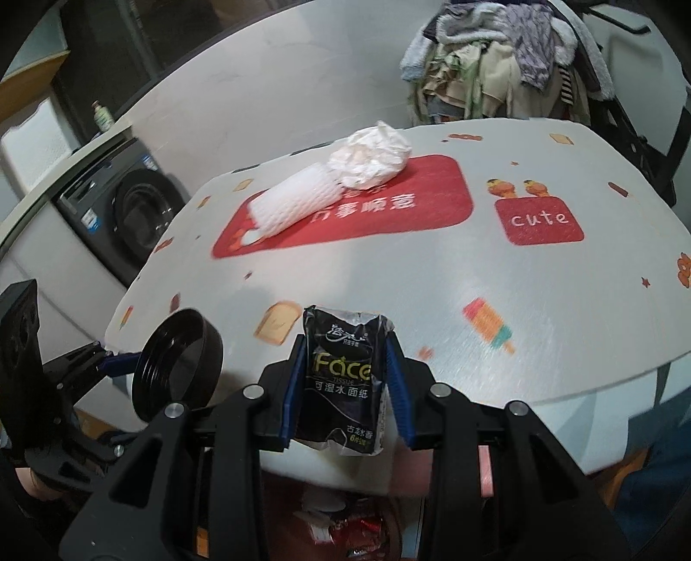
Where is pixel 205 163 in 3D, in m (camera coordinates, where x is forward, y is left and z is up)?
(1.121, 0.708, 0.573)

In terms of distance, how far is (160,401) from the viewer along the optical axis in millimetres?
147

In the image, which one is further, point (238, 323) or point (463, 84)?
point (463, 84)

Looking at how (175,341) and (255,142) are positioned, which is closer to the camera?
(175,341)

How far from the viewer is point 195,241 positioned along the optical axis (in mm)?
436

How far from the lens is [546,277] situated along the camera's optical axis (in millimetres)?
181

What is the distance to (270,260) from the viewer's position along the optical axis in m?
0.32

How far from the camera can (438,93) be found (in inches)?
26.53

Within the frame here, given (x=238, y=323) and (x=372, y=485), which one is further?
(x=238, y=323)

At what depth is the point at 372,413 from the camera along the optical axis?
9.9 centimetres

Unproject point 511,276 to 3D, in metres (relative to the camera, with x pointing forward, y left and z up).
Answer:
(0.196, -0.142, 0.000)

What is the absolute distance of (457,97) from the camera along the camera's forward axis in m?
0.61

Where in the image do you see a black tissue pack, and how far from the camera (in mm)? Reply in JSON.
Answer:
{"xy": [340, 383], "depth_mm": 106}

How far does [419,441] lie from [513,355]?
0.14 metres

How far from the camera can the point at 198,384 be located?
5.09 inches

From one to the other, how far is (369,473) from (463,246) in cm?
20.9

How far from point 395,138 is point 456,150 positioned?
103 millimetres

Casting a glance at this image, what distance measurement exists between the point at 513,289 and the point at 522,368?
0.226ft
